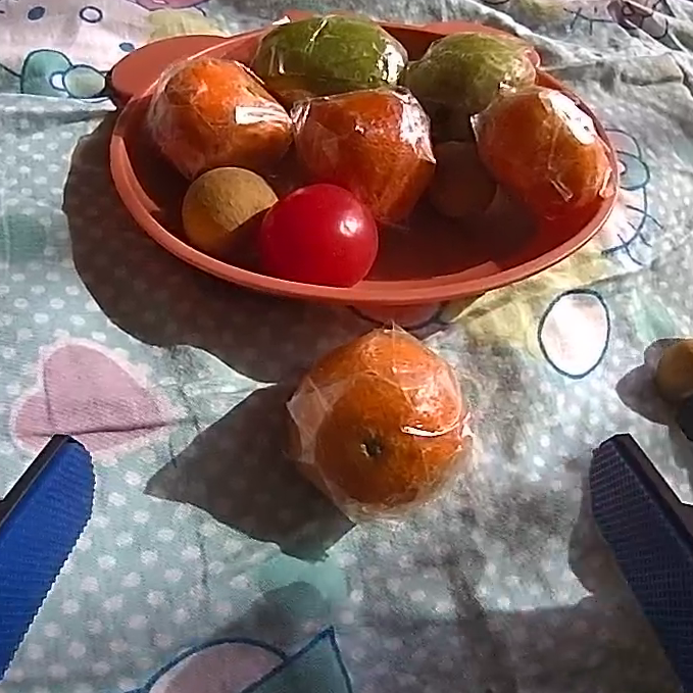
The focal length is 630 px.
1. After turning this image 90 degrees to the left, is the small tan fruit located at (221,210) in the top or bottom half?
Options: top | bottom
bottom
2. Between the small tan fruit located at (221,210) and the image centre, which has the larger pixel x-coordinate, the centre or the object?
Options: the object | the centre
the centre
